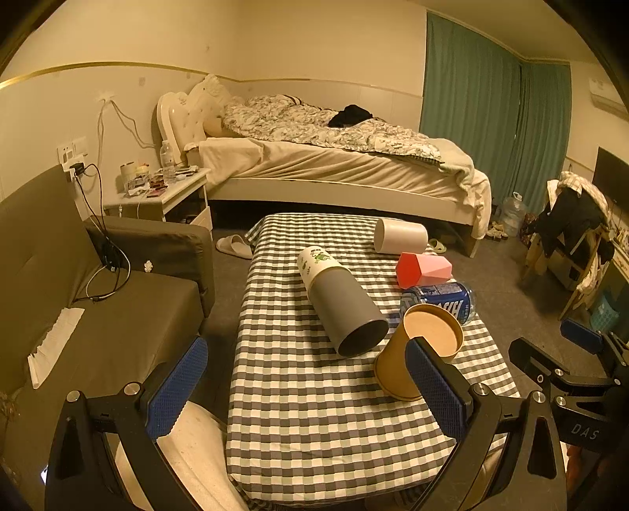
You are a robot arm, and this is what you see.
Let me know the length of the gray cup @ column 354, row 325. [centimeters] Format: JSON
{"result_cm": 12.1}

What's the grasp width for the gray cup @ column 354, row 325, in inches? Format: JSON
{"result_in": 2.5}

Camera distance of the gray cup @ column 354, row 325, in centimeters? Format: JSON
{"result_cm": 25.1}

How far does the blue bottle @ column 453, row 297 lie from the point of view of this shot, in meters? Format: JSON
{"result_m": 0.290}

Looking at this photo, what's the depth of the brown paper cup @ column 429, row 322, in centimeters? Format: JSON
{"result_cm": 23.7}

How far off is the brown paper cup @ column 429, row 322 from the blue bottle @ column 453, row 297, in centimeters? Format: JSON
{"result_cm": 8.9}

